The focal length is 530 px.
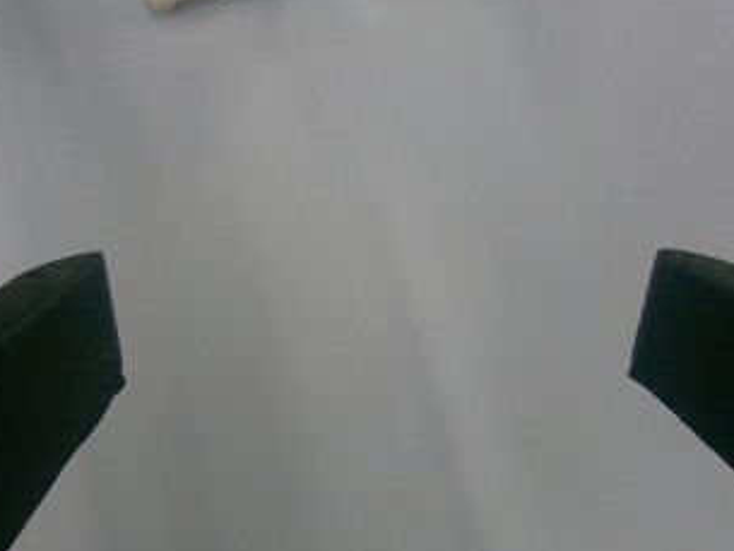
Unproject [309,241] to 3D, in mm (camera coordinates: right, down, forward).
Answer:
(-26, -15, 228)

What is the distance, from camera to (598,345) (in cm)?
22.5

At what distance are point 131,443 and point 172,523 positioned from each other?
0.124 ft

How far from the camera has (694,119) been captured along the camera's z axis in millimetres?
234

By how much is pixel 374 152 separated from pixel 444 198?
0.120ft

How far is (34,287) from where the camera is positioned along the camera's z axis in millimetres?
72

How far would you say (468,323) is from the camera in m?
0.23

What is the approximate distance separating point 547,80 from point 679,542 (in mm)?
201

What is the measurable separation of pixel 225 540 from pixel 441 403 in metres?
0.11

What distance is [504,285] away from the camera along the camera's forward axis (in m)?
0.23

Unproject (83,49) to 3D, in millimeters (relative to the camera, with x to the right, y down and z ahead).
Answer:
(-133, -106, 237)

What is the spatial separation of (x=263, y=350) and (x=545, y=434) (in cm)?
12.4

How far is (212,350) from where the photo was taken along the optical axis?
224 mm

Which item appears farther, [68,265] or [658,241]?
[658,241]

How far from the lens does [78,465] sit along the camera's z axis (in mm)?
218

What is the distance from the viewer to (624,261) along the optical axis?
22.8 centimetres

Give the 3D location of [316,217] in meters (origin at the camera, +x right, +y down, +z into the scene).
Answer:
(-0.022, -0.025, 0.229)

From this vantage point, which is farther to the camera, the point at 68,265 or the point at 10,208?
the point at 10,208

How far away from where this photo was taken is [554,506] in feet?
0.72

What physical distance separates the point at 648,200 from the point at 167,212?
0.21m
